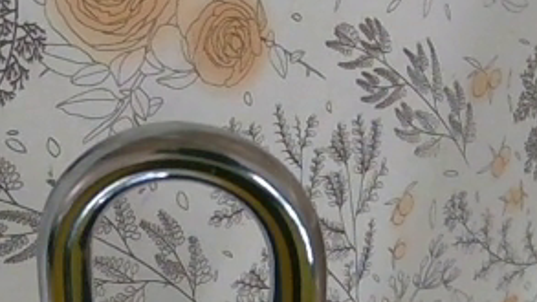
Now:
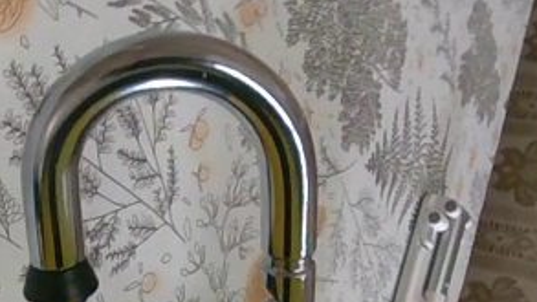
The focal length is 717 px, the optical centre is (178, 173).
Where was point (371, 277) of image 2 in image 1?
out of view
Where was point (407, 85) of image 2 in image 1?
out of view
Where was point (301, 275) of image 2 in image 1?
moved
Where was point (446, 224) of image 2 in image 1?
out of view
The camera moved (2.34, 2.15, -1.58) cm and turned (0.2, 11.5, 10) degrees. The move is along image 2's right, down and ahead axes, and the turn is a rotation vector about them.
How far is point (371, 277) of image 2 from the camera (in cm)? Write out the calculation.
Same point in image 1: out of view, so can't triangulate
Estimated depth ≈ 48.8 cm
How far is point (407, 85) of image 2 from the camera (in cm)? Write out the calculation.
Same point in image 1: out of view, so can't triangulate
Estimated depth ≈ 48.5 cm
